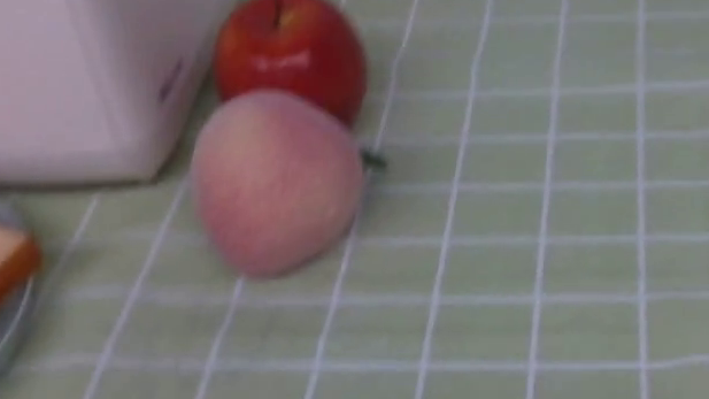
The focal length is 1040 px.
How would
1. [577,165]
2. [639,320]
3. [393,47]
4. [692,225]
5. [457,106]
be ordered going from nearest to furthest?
[639,320], [692,225], [577,165], [457,106], [393,47]

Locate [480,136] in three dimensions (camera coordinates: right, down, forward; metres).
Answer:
(0.068, -0.035, 0.567)

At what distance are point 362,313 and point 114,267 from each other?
0.136 metres

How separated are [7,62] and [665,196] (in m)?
0.317

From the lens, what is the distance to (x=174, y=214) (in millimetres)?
565

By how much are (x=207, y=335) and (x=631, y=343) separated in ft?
0.642

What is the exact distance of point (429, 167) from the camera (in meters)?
0.555

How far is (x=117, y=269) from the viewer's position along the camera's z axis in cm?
54.2

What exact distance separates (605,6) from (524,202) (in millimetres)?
181

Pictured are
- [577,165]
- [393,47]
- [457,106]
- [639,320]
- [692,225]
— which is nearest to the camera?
[639,320]

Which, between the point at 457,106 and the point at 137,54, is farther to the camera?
the point at 457,106

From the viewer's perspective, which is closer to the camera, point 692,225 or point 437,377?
point 437,377

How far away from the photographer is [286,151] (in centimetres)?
48.0

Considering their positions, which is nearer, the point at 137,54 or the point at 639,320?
the point at 639,320

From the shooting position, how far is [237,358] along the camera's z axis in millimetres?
481

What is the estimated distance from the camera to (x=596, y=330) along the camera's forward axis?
44.7cm

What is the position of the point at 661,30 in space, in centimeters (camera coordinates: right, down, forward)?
(18.1, -10.1, 60.6)

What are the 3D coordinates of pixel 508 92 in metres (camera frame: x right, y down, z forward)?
(0.087, -0.061, 0.591)

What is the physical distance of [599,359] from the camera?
1.430ft

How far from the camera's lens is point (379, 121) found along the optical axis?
0.594 m

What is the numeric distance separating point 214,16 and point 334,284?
0.205 metres

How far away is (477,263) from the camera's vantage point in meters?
0.494

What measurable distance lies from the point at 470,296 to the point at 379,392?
6.5 cm
